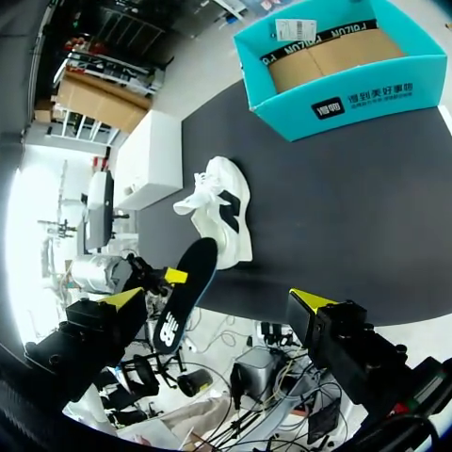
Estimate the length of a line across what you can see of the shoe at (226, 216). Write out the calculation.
True size ≈ 23.6 cm
Edge pixels: (195, 174), (251, 250)
Apparent size = √((251 − 195)² + (250 − 174)²) = 94 px
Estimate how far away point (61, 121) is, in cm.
343.4
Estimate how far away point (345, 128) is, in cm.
32.1
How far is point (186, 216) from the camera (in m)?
0.67
